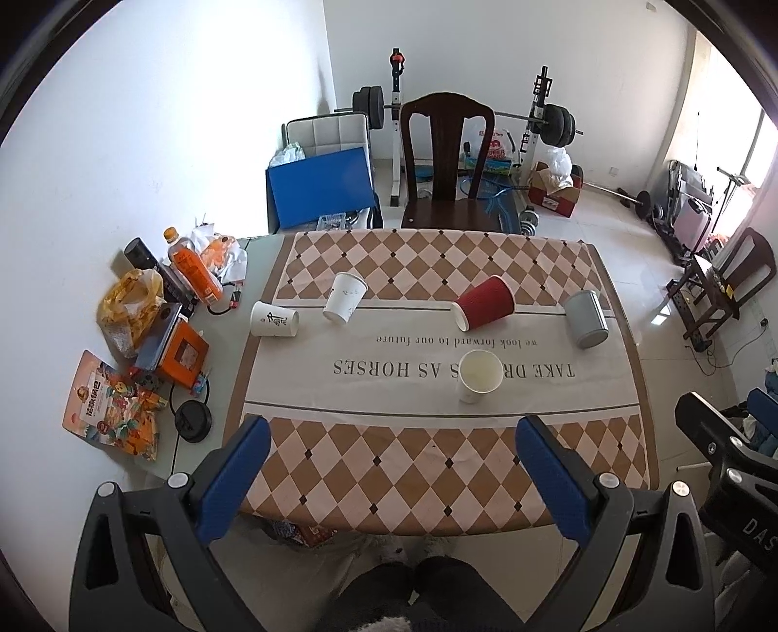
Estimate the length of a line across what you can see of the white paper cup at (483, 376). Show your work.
True size ≈ 7.4 cm
Opposite edges: (457, 375), (503, 377)
Size in pixels = √((503 - 457)² + (377 - 375)²) = 46 px
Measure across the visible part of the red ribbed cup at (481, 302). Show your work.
True size ≈ 7.5 cm
Opposite edges: (474, 286), (490, 322)
Size in pixels = √((490 - 474)² + (322 - 286)²) = 39 px
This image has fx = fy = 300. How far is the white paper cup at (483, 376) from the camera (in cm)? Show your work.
Depth = focal length · true size / size in pixels = 300 · 7.4 / 46 = 48.3 cm
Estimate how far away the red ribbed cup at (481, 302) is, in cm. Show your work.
Depth = focal length · true size / size in pixels = 300 · 7.5 / 39 = 57.7 cm
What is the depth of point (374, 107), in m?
1.48
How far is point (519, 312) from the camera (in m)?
0.60
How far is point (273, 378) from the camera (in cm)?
54.7
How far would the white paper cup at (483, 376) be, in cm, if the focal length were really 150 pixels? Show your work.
Depth = focal length · true size / size in pixels = 150 · 7.4 / 46 = 24.1 cm
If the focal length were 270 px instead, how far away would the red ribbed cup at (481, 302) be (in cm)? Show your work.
Depth = focal length · true size / size in pixels = 270 · 7.5 / 39 = 51.9 cm
